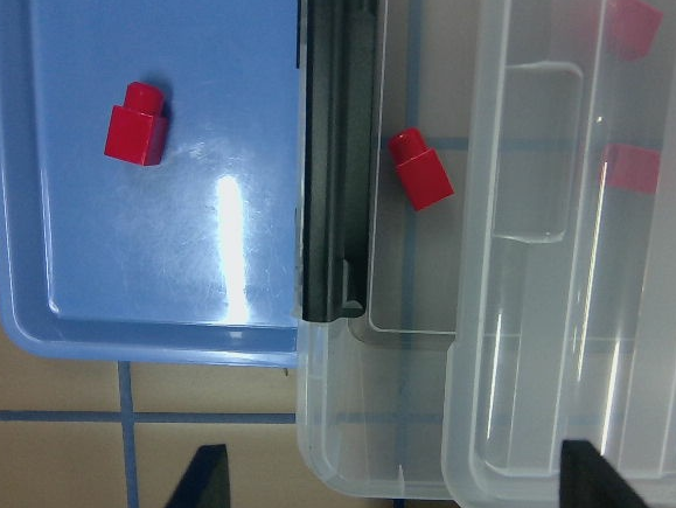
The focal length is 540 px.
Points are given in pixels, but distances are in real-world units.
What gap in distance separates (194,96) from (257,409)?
0.266 m

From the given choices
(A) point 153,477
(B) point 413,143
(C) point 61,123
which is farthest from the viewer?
(A) point 153,477

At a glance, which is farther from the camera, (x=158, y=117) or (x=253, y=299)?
(x=253, y=299)

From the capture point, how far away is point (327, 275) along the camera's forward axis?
10.61 inches

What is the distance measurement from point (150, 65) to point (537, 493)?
39.4 centimetres

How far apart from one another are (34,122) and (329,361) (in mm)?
315

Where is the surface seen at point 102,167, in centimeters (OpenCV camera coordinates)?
(-18.7, -6.9, 43.4)

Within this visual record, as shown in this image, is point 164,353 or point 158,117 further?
point 164,353

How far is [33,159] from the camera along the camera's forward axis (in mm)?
429

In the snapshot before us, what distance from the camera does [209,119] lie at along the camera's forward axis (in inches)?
16.76

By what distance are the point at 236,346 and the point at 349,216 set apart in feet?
0.721

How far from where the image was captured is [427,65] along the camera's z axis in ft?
1.362

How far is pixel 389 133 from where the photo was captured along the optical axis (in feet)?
1.392

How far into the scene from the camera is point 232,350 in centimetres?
44.3

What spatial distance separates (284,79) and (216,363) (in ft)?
0.761

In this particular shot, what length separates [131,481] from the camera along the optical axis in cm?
49.0

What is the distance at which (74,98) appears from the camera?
0.424 meters

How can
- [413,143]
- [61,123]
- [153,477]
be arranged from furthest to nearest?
[153,477]
[61,123]
[413,143]

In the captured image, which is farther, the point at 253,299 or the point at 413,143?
the point at 253,299

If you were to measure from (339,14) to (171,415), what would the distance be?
36.9 cm

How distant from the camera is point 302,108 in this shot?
0.259m

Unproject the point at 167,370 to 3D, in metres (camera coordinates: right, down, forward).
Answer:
(-0.146, 0.100, 0.466)

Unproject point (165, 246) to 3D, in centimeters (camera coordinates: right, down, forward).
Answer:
(-14.1, -0.6, 44.5)
